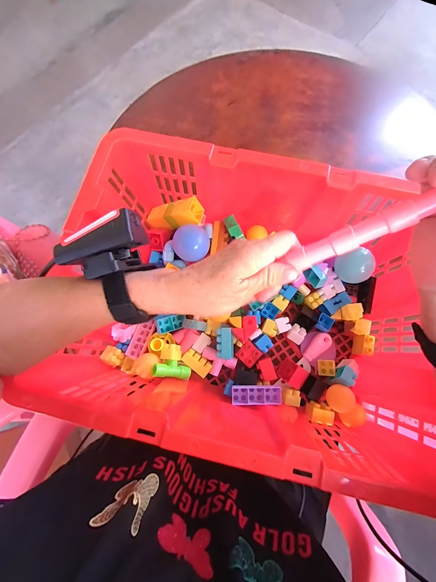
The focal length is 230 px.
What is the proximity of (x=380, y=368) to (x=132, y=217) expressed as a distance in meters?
0.390

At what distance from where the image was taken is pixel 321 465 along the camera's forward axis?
0.702 ft

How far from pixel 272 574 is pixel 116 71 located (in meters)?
1.839

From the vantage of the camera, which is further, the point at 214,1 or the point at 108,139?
the point at 214,1

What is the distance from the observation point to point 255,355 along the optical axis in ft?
1.197

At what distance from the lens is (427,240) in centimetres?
16.3

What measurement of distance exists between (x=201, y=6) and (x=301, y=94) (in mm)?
1356

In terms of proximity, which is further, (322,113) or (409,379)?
(322,113)

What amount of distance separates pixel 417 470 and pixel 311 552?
0.468ft

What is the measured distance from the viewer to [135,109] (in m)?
0.543

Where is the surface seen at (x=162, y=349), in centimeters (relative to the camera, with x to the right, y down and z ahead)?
(-8.5, 9.0, 36.4)

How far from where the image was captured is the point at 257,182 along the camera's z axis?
33.4 cm

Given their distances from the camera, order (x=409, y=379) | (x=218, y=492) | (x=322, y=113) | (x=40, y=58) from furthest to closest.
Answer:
1. (x=40, y=58)
2. (x=322, y=113)
3. (x=409, y=379)
4. (x=218, y=492)

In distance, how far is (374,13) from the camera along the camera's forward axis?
4.394 feet

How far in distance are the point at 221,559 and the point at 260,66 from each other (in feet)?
2.818

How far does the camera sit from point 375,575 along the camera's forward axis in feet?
0.919

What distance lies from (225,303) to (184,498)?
0.216 m

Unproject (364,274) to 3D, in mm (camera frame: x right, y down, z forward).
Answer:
(232, -25, 362)

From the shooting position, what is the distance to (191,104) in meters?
0.552

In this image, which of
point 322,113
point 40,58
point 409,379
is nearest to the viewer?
point 409,379

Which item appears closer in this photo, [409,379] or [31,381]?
[31,381]

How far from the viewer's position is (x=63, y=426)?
34.6 cm

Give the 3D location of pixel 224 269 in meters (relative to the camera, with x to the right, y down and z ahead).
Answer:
(0.006, -0.017, 0.189)
